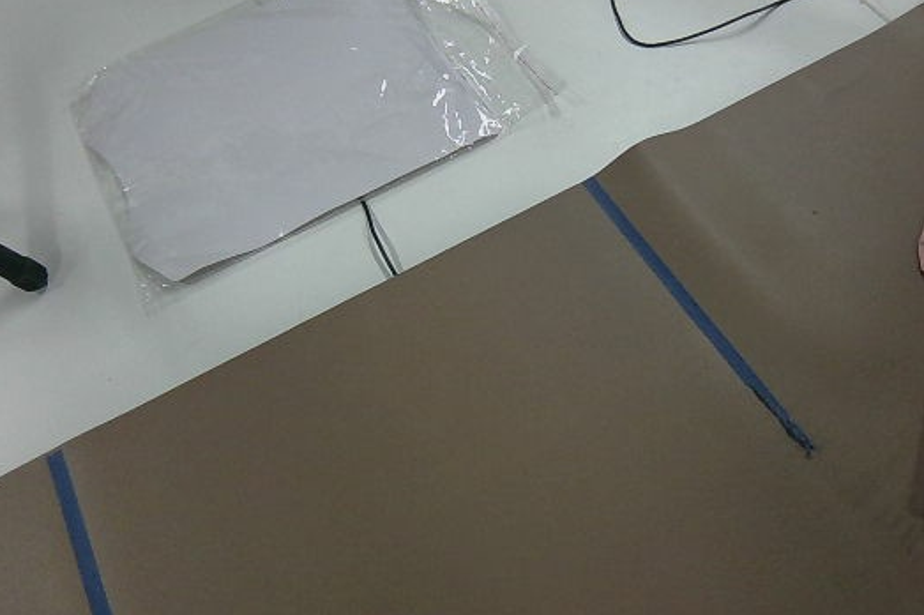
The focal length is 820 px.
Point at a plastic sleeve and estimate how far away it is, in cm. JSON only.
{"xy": [295, 113], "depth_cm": 79.0}
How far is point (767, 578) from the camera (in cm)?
46.4
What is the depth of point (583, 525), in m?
0.484
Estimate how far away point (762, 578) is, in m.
0.465
